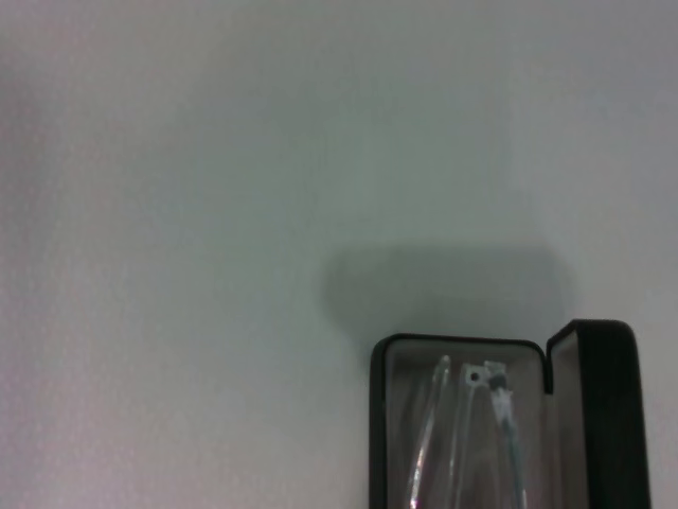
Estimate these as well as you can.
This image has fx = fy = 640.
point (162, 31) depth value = 26cm
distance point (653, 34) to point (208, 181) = 21cm
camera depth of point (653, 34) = 29cm
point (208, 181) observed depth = 24cm
